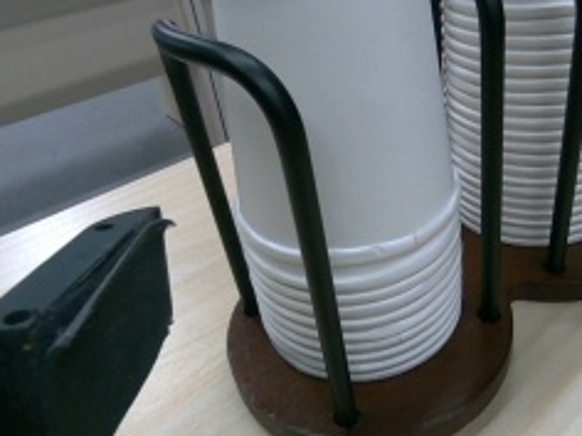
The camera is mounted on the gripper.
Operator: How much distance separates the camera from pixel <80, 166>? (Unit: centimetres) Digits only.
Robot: 193
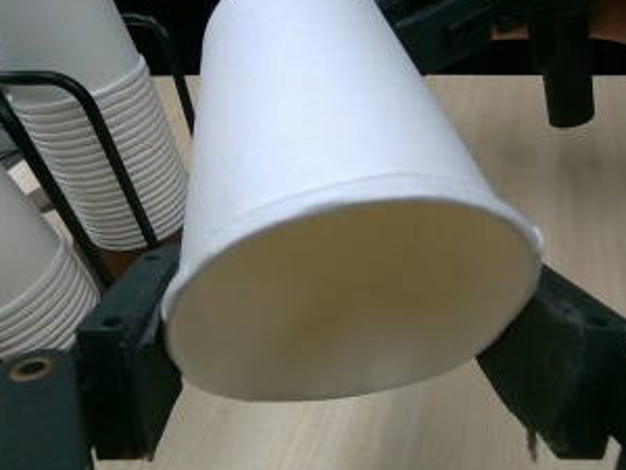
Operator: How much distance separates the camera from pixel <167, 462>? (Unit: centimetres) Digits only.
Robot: 19
